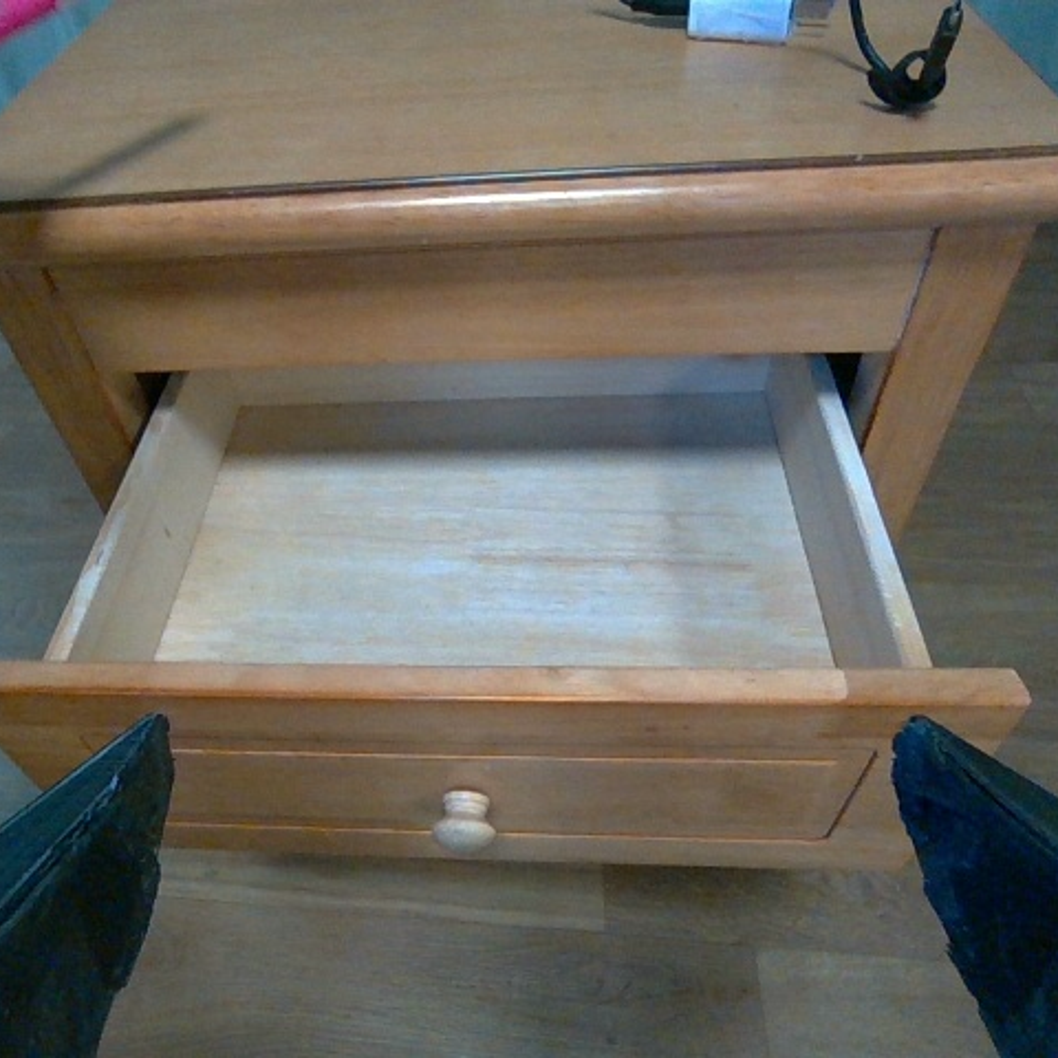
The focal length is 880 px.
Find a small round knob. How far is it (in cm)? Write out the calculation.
Location: (466, 832)
Edge pixels: (455, 790), (468, 852)
Size in pixels = √((468 - 455)² + (852 - 790)²) = 63 px
Physical size ≈ 2.4 cm
Depth = focal length × physical size / size in pixels = 880 × 2.4 / 63 = 33.5 cm
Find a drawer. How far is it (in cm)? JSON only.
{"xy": [587, 600], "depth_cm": 43.8}
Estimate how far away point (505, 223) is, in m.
0.348
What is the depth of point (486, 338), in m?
0.404
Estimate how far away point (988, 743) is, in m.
0.283
